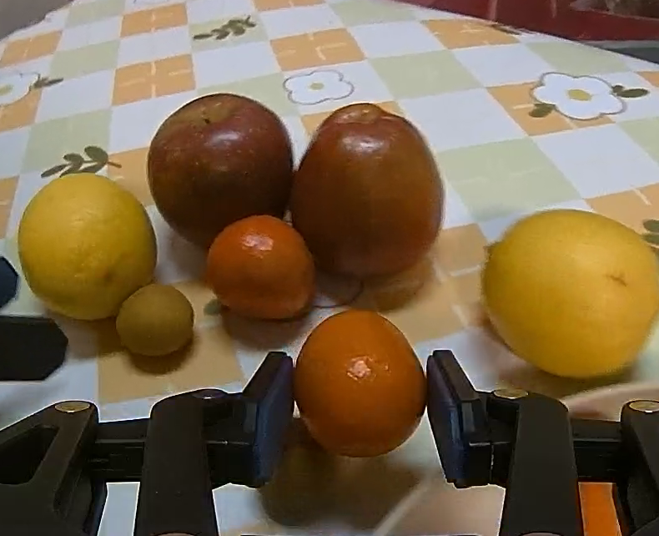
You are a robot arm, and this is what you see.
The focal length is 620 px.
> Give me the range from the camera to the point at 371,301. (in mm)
Roughly 244 millimetres from the viewpoint.
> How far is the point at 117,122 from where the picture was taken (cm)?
Close to 35.6 centimetres.
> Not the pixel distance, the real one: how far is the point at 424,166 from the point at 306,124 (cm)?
Straight line: 12.7 centimetres.
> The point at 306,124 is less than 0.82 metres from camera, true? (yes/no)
yes
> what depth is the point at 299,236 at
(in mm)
It's 225 millimetres away.
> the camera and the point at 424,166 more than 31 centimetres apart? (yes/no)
no
